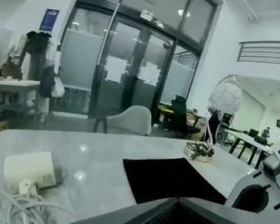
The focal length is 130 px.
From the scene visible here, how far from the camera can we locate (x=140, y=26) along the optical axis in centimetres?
289.3

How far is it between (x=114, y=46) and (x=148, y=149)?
116.79 inches

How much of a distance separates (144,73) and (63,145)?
3.013m

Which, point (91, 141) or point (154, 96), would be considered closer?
point (91, 141)

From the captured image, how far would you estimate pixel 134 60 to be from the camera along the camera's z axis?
3078 millimetres

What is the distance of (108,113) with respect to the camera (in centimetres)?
322.4

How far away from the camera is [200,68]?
3328 millimetres

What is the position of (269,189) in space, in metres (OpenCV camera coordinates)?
(0.174, 0.103, 0.093)

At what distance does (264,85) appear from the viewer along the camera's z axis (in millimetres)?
2788

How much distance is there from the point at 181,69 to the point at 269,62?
8.270ft

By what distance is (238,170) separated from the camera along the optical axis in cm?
42.8

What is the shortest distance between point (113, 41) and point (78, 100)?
5.039 ft

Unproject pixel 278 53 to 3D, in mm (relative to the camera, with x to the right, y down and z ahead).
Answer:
(3533, -1898, 2069)

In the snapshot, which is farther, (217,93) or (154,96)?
(154,96)

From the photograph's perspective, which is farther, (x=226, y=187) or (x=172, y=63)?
(x=172, y=63)

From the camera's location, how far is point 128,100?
3.273 metres

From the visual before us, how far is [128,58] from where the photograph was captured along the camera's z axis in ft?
9.941

